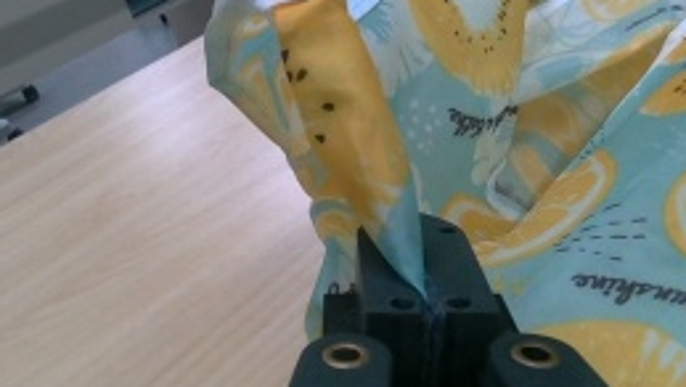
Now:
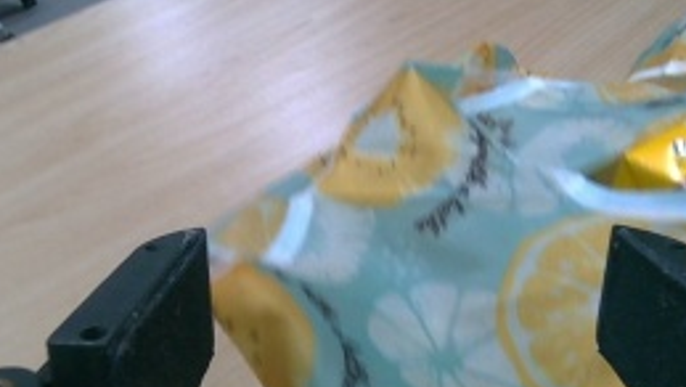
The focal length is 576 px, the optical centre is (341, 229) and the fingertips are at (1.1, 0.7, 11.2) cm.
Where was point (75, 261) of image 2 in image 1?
[105, 334]
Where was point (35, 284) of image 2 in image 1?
[70, 361]
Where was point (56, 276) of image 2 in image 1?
[89, 351]
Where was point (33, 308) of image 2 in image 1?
[70, 384]
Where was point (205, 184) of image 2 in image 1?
[222, 247]
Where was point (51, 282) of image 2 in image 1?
[85, 357]
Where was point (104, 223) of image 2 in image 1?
[129, 295]
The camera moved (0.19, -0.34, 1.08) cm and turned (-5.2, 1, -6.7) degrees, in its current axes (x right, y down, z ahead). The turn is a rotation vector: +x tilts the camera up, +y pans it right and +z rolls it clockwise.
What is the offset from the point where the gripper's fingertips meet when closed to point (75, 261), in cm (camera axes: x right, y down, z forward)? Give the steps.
In image 1: (105, 334)
Lens distortion: small
Without the rotation = (105, 334) rotated by (5.2, -1, 6.7) degrees = (88, 253)
Parallax in x = 88 - 75 = 13 px
Pixels from centre = 88 - 341 = -253 px
Depth = (focal length * move right - pixels from centre * move ahead) / parallax = (576 * 0.19 - (-253) * 1.08) / 13 = (109.44 - (-273.24)) / 13 = 382.68 / 13 = 29.4 cm
Right of the camera = (x - centre x) * depth / focal length = (75 - 341) * 29.4 / 576 = -13.6 cm
Down from the camera = (y - centre y) * depth / focal length = (261 - 229) * 29.4 / 576 = 1.6 cm
From the fingertips = (right, down, depth) - fingertips = (-13.6, 1.6, 29.4) - (1.1, 0.7, 11.2) = (-14.7, 0.9, 18.2) cm
Between the fingers? no
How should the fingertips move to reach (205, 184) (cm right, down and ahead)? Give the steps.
In image 1: (222, 247)
Lens distortion: small
Without the rotation = (222, 247) rotated by (5.2, -1, 6.7) degrees = (213, 180)
Parallax in x = 213 - 205 = 8 px, too small to triangulate
Depth by eye ~ 32.8 cm
Right of the camera = (x - centre x) * depth / focal length = (205 - 341) * 32.8 / 576 = -7.7 cm
Down from the camera = (y - centre y) * depth / focal length = (184 - 229) * 32.8 / 576 = -2.6 cm
From the fingertips = (right, down, depth) - fingertips = (-7.7, -2.6, 32.8) - (1.1, 0.7, 11.2) = (-8.8, -3.3, 21.6) cm
Between the fingers? no
